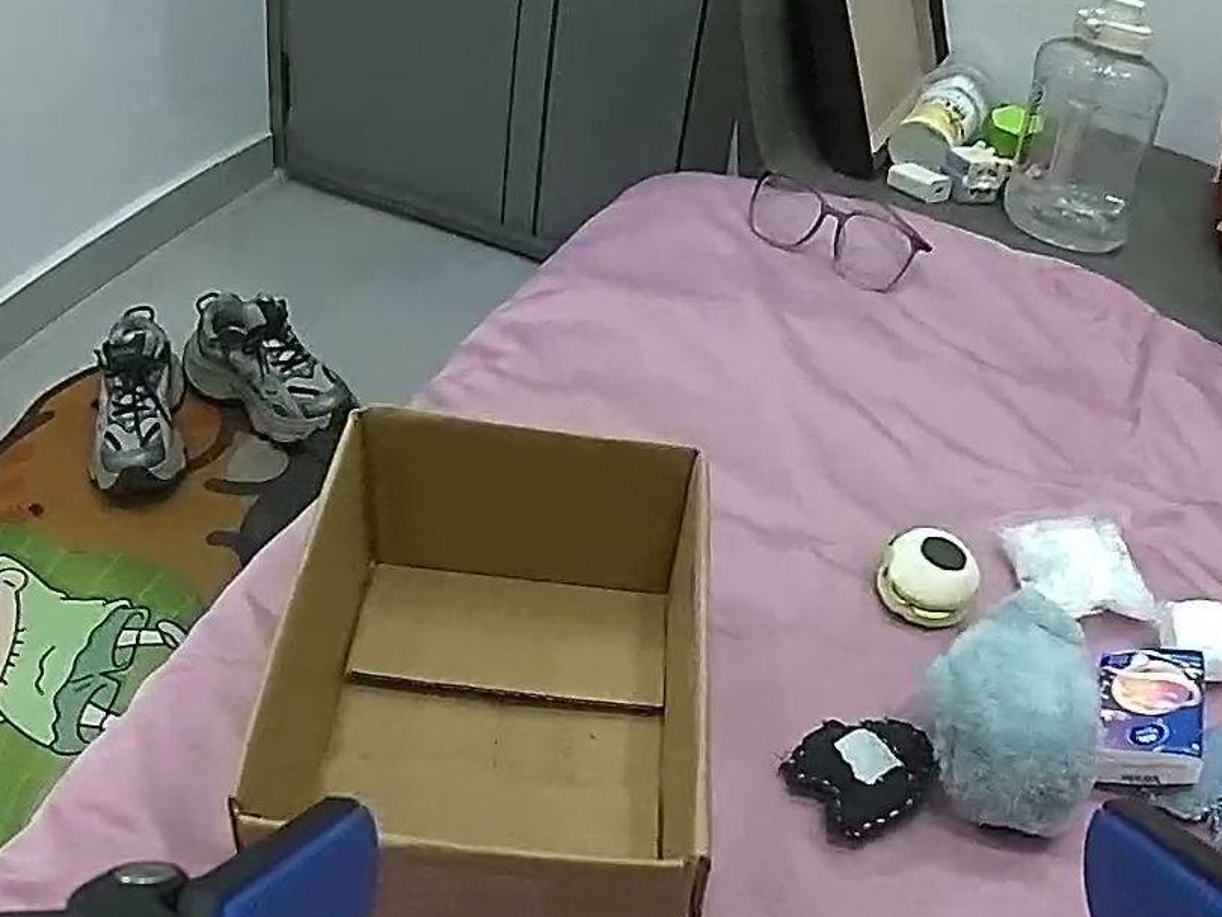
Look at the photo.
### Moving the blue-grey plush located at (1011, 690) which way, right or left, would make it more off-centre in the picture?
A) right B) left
A

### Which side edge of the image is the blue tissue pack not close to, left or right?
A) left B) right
A

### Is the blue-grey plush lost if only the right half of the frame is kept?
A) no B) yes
A

